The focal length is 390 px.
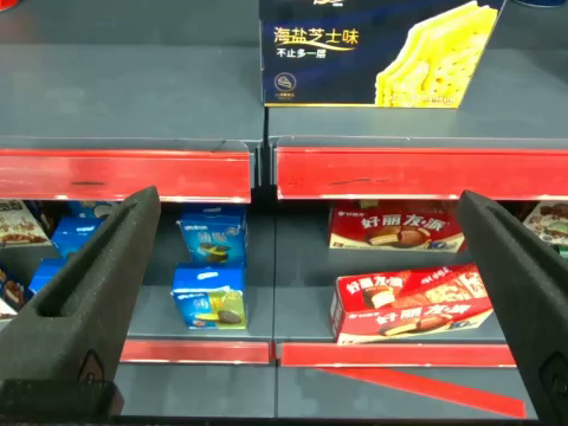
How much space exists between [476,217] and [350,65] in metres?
0.176

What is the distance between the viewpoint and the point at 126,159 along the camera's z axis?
0.264 meters

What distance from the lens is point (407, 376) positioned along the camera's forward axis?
2.711 feet

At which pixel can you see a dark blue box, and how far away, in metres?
(373, 47), 0.247 metres

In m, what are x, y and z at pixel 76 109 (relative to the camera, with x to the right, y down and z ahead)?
(-0.150, -0.075, 0.277)

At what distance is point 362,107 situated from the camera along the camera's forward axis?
28.2 cm

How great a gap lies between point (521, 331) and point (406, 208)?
0.512 meters

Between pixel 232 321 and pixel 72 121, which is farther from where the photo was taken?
pixel 232 321

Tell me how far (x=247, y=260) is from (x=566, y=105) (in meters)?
0.474

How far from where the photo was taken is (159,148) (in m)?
0.264

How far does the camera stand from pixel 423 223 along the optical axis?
603mm

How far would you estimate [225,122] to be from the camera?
27.3 centimetres

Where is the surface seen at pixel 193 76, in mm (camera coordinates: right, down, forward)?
(-73, -110, 308)

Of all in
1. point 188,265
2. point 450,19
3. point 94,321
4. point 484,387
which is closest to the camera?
point 94,321

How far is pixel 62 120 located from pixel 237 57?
0.146 metres

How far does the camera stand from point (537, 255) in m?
0.093

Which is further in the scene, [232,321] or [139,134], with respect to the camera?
[232,321]

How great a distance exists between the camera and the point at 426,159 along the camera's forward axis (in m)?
0.261
